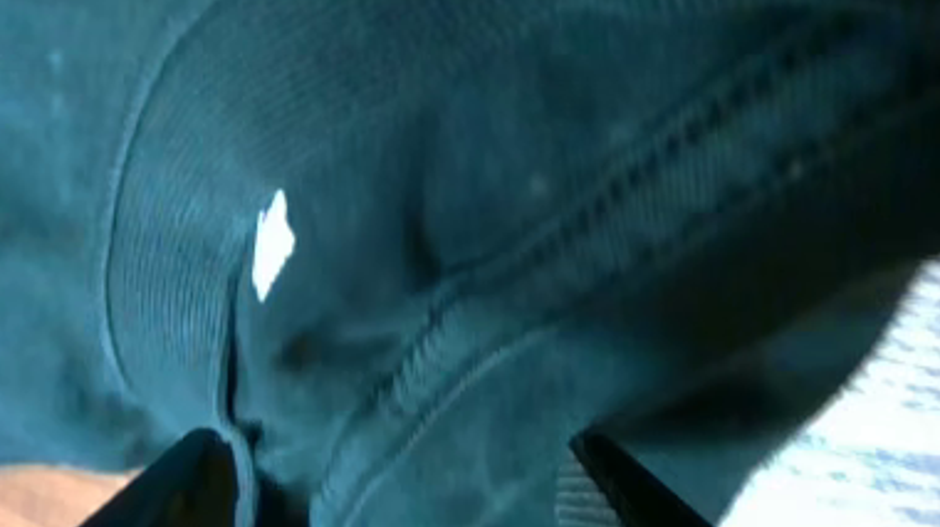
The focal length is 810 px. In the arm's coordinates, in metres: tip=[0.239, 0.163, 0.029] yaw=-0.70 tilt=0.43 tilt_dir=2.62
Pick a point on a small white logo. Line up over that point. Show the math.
Small white logo: at (278, 241)
Going straight down, the gripper lands at: (459, 357)
Error right in the picture ≈ -0.026 m
Error up in the picture ≈ 0.015 m
Picture right, in the arm's axes = (cos(yaw), sin(yaw)) = (cos(-0.70), sin(-0.70)) = (0.765, -0.644)
Picture up, in the arm's axes = (-sin(yaw), cos(yaw)) = (0.644, 0.765)
Move = error right × picture right + error up × picture up = -0.026 × (0.765, -0.644) + 0.015 × (0.644, 0.765) = (-0.010, 0.028) m
New position = tip + move = (0.239, 0.163) + (-0.010, 0.028) = (0.229, 0.191) m
Length of the move = √((-0.010)² + 0.028²) = 0.030 m
Lined up already (within 0.02 m)? 0.030 ≥ 0.02, so no
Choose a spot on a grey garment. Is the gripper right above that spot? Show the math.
Grey garment: at (701, 124)
Going straight down, the gripper lands at: (459, 357)
Error right in the picture ≈ 0.025 m
Error up in the picture ≈ 0.038 m
Picture right, in the arm's axes = (cos(yaw), sin(yaw)) = (cos(-0.70), sin(-0.70)) = (0.765, -0.644)
Picture up, in the arm's axes = (-sin(yaw), cos(yaw)) = (0.644, 0.765)
Move = error right × picture right + error up × picture up = 0.025 × (0.765, -0.644) + 0.038 × (0.644, 0.765) = (0.044, 0.013) m
New position = tip + move = (0.239, 0.163) + (0.044, 0.013) = (0.283, 0.176) m
Length of the move = √(0.044² + 0.013²) = 0.046 m
Lined up (within 0.02 m)? 0.046 ≥ 0.02, so no
